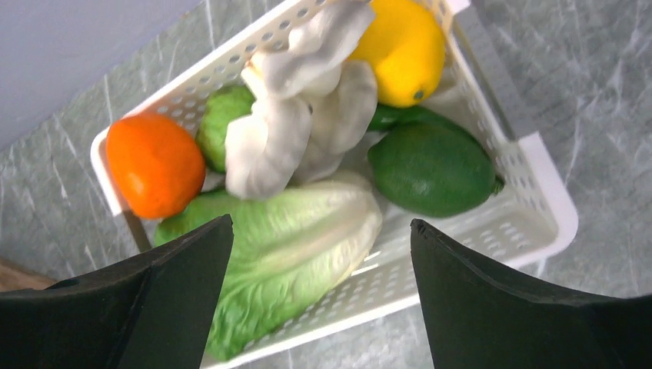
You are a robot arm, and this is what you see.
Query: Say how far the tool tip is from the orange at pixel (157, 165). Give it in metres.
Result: 0.136
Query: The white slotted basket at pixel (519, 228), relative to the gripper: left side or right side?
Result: right
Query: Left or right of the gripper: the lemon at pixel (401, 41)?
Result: right
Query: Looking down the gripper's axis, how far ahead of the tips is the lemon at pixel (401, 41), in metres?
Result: 0.124
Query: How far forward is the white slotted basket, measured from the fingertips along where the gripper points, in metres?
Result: 0.037
